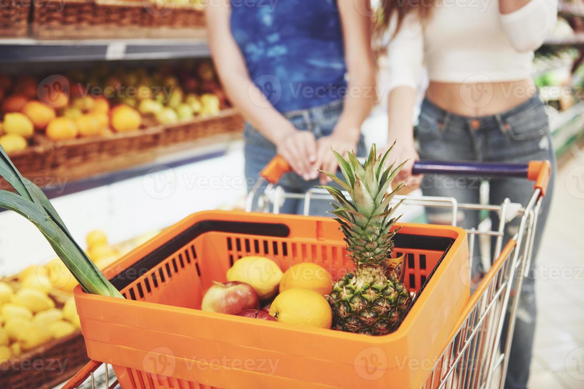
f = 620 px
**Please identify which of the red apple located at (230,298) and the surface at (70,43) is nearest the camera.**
red apple located at (230,298)

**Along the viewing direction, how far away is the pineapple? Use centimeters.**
86.5

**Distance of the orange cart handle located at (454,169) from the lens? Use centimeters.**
106.6

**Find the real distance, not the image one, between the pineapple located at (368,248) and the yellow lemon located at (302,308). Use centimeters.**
12.4

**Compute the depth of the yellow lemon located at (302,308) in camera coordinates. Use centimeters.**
85.1

